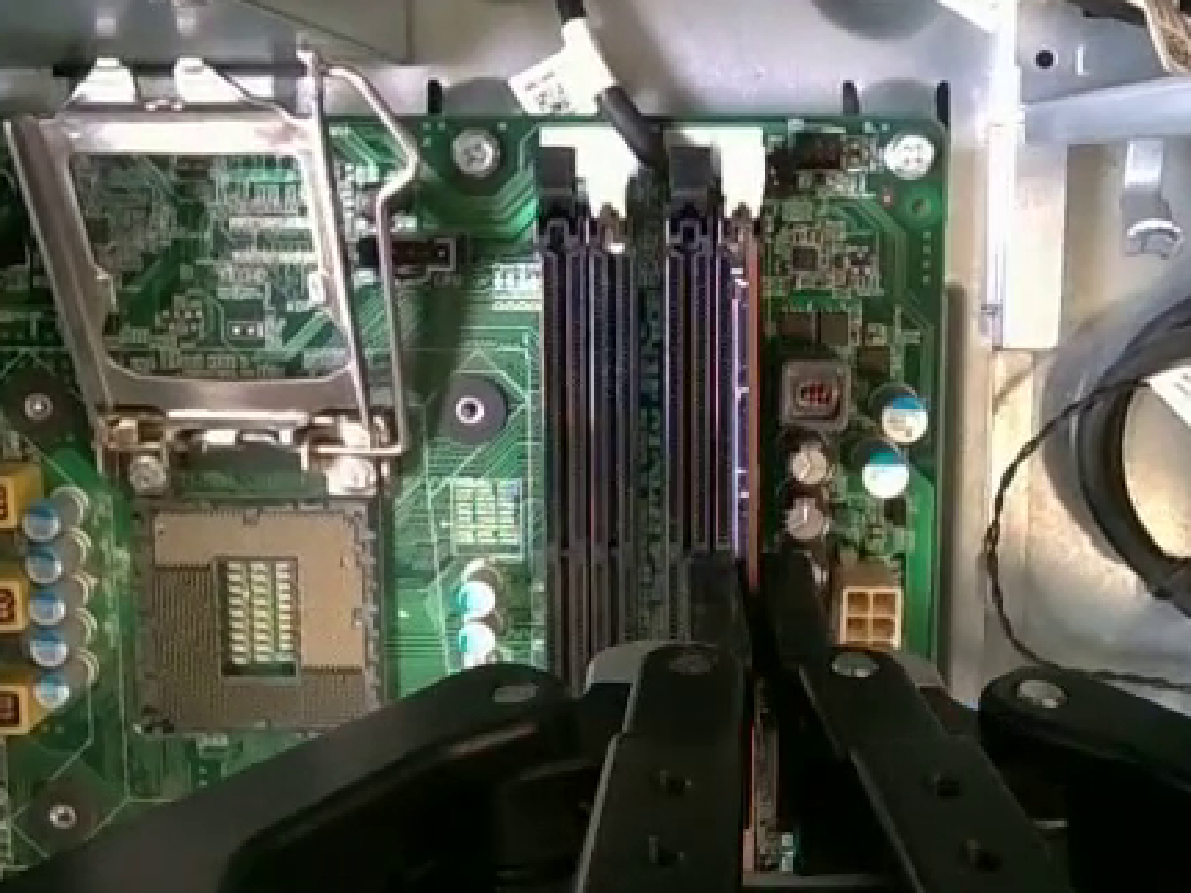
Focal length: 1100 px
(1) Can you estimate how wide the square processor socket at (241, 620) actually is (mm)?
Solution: Something like 40mm.
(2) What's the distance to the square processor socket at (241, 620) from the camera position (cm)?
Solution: Close to 18.9cm.
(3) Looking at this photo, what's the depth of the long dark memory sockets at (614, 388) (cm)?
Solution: That's 17.3cm.
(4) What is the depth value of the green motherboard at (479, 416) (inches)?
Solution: About 7.3in from the camera.
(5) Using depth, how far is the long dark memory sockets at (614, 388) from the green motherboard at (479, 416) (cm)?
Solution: 2.7cm
